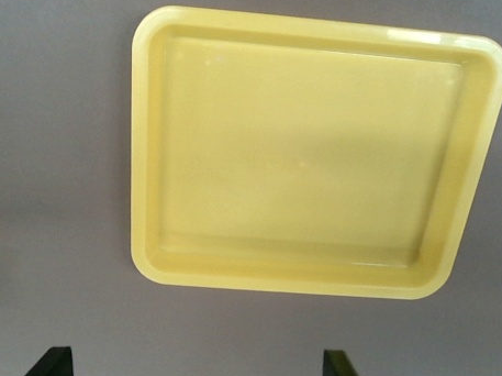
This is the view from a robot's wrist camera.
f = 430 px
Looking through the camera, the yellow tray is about 42.3 centimetres away.
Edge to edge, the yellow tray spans 33.0 centimetres.
